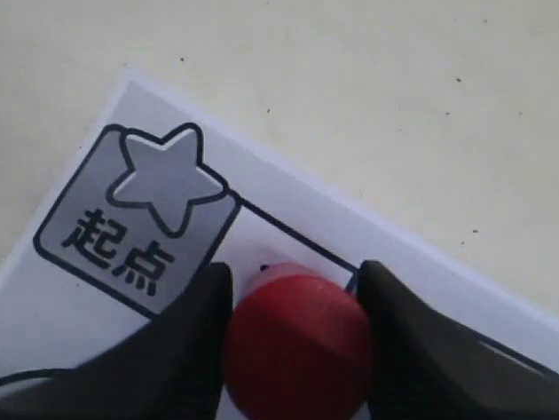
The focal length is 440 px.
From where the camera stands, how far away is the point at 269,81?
0.512 feet

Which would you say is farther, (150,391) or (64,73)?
(64,73)

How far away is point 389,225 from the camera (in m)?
0.155

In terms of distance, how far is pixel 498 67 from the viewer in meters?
0.162

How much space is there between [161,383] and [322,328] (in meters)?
0.043

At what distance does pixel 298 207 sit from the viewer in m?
0.153

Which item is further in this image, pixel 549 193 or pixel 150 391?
pixel 549 193

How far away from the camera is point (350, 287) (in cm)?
15.3

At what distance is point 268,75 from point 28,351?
0.122m

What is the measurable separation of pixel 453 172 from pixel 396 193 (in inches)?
0.89

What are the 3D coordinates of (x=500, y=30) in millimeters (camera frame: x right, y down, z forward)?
(83, -68, 164)

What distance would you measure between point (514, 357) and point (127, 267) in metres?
0.136

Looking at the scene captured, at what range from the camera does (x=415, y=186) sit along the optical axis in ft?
0.514

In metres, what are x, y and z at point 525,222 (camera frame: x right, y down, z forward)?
(0.088, 0.004, 0.158)

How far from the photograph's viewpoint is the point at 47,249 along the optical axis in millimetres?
147

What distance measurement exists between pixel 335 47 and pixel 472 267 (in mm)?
93

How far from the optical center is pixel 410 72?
16.0cm

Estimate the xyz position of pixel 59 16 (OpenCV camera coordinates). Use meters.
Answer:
(-0.077, -0.068, 0.153)

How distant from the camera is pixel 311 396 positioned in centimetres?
9.6

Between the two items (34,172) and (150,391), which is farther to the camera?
(34,172)

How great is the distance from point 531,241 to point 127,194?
0.143 metres
